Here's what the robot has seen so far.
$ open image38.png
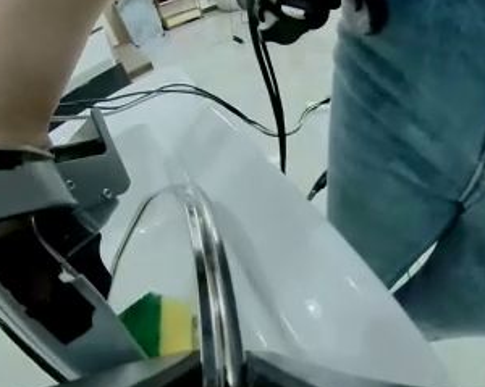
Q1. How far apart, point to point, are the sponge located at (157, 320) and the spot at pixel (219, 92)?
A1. Around 169.0 cm

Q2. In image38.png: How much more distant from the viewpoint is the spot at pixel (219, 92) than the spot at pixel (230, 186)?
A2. Around 144.2 cm

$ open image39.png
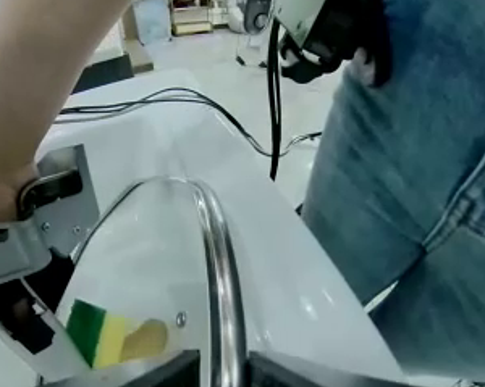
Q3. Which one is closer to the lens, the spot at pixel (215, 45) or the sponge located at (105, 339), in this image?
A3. The sponge located at (105, 339)

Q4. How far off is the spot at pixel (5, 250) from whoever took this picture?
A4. Around 8.6 cm

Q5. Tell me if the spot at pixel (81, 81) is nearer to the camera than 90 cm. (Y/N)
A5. Y

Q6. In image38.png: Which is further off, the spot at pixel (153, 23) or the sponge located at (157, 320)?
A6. The spot at pixel (153, 23)

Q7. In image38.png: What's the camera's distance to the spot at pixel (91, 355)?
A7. Around 6.7 cm

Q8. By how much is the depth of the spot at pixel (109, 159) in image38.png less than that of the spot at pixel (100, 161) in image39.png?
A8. 15.3 cm

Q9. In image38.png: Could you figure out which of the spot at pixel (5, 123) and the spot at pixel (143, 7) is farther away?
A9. The spot at pixel (143, 7)

